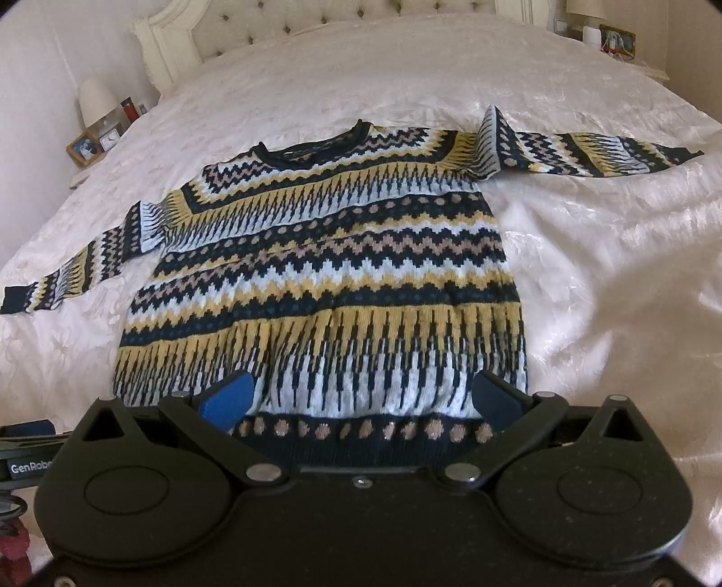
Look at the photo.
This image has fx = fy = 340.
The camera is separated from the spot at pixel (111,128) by 1017mm.
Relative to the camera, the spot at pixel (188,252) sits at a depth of 345mm.
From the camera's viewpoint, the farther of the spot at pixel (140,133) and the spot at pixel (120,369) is the spot at pixel (140,133).
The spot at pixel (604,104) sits 416mm from the camera.
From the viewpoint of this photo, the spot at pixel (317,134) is 466mm away.
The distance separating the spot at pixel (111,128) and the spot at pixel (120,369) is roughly 1432mm.
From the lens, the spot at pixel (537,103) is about 445mm away.
